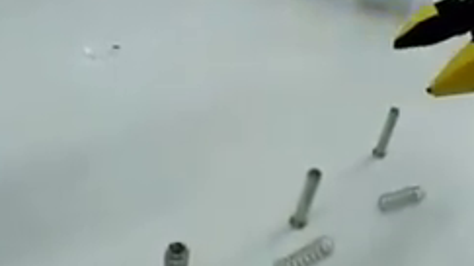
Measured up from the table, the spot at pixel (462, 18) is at 187 millimeters.
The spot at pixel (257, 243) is 0 millimeters above the table.
